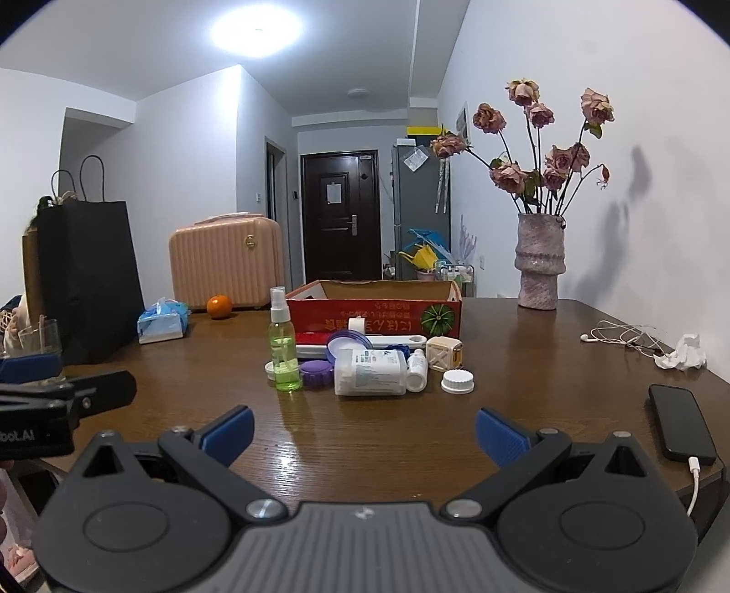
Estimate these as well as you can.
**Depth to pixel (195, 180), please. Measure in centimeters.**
274.0

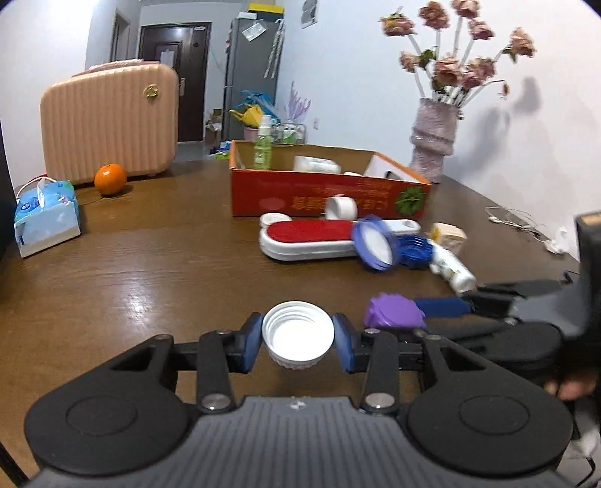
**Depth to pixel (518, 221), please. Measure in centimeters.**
59.6

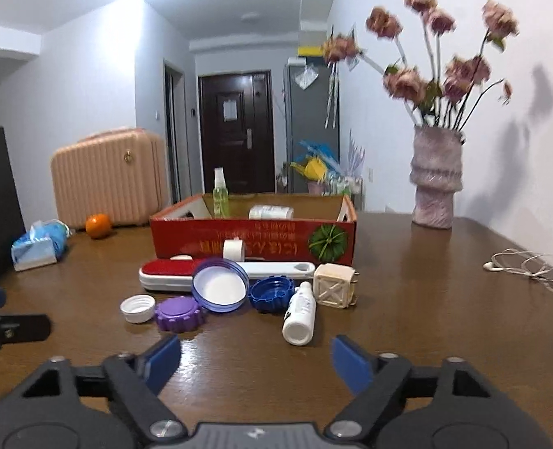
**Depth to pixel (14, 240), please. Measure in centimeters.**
50.9

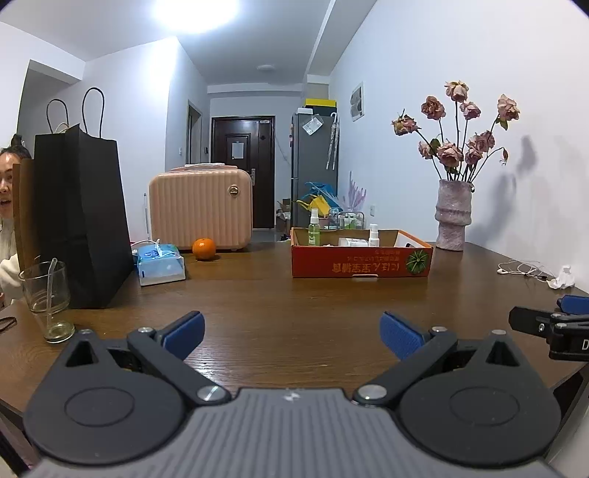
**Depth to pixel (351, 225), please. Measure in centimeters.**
225.9

